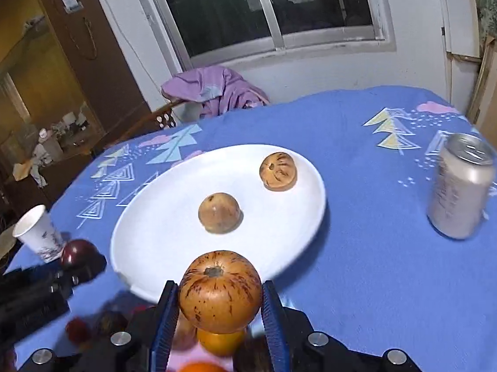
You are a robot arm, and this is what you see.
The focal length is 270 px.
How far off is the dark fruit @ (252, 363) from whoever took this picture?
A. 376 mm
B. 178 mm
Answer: B
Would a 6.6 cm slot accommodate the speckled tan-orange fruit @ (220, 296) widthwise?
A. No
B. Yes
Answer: B
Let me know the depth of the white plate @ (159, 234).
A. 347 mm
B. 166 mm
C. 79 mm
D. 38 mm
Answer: A
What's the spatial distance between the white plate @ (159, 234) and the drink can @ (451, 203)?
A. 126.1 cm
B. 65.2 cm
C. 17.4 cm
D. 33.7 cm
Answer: D
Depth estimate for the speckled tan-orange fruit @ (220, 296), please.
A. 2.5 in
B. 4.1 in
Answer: B
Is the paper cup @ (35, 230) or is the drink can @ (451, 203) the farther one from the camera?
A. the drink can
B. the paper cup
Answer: B
